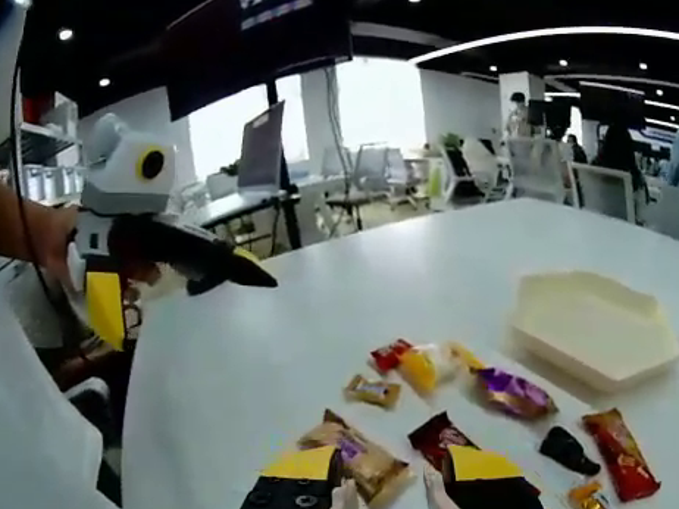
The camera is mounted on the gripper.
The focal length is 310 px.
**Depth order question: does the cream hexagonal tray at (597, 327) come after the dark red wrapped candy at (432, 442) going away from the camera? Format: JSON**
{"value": true}

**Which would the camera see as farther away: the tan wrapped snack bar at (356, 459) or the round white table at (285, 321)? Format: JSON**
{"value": "round white table"}

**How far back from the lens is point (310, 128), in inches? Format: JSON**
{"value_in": 181.5}

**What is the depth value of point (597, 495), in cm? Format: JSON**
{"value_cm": 9.5}

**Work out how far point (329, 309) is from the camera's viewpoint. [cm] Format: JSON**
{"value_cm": 39.6}

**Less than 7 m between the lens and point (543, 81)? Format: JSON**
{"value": true}

